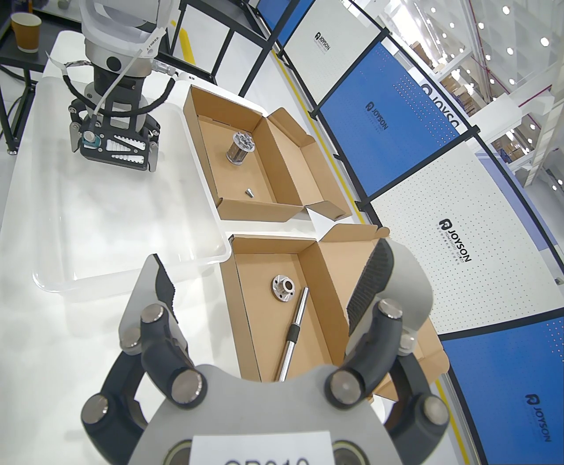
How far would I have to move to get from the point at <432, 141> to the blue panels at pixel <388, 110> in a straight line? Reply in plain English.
My estimate is 54.4cm.
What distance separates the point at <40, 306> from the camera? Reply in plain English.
Depth: 21.9cm.
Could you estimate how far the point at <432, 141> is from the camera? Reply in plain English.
It's roughly 184.7cm from the lens.
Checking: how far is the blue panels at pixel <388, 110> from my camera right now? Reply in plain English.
Roughly 207.5cm from the viewpoint.
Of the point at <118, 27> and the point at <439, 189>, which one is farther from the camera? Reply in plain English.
The point at <439, 189> lies farther out.
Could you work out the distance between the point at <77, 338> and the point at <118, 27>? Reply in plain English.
Somewhere around 35.3cm.
